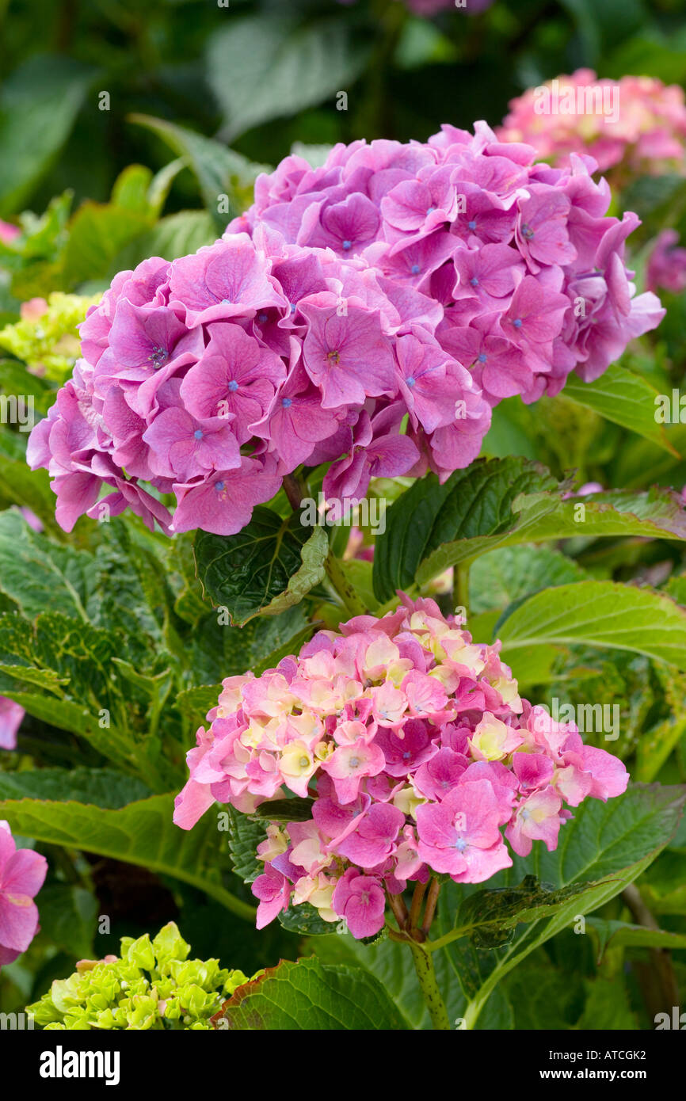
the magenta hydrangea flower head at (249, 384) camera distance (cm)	56.3
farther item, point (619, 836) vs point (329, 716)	point (619, 836)
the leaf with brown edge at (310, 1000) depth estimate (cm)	63.5
